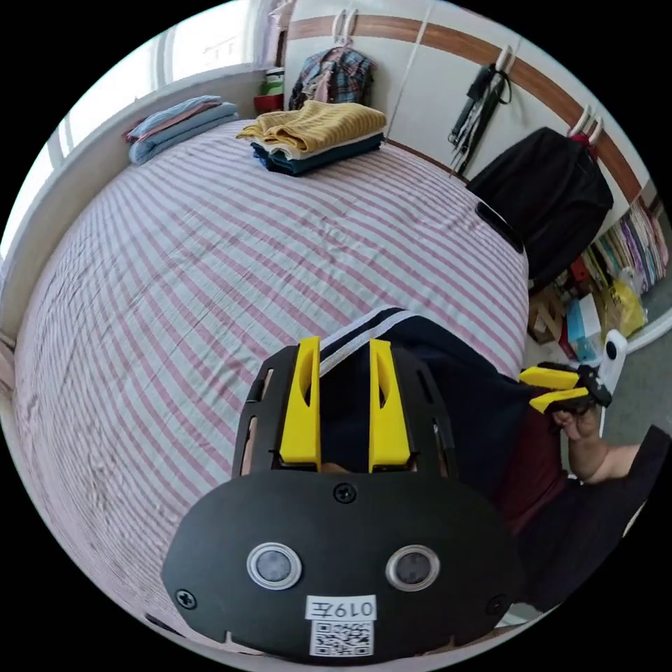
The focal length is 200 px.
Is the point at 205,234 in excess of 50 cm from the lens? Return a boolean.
False
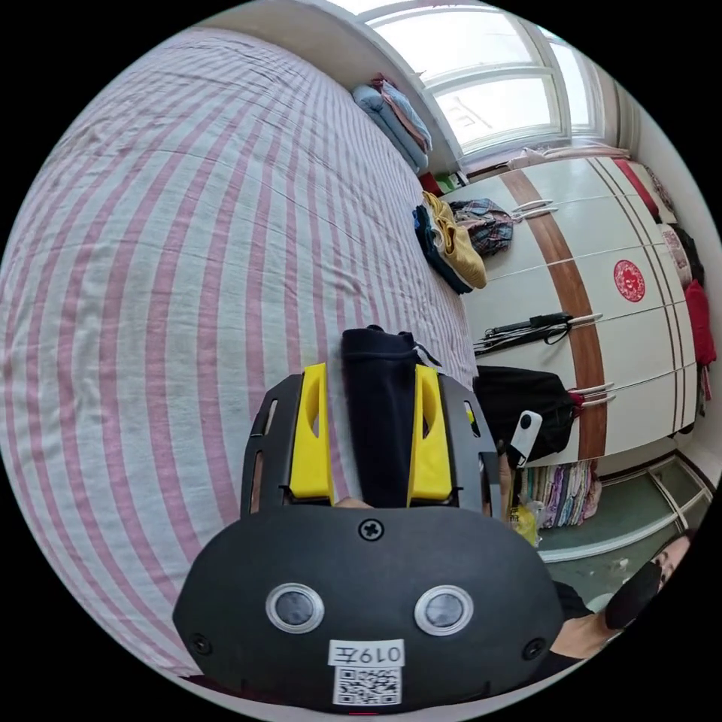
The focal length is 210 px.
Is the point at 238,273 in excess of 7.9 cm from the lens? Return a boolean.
True
